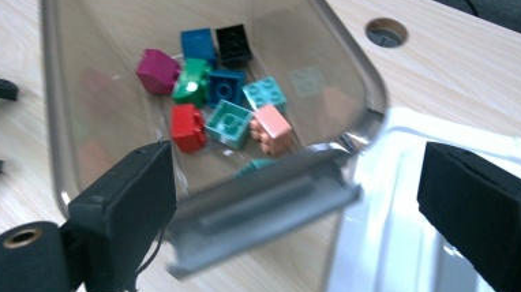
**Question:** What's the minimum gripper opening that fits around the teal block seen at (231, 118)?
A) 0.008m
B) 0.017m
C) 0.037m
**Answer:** C

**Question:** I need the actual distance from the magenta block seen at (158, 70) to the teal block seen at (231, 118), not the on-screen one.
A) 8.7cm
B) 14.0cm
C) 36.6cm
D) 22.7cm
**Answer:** A

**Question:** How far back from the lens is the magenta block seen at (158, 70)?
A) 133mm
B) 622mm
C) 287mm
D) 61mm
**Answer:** C

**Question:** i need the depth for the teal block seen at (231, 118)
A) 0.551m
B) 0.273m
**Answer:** B

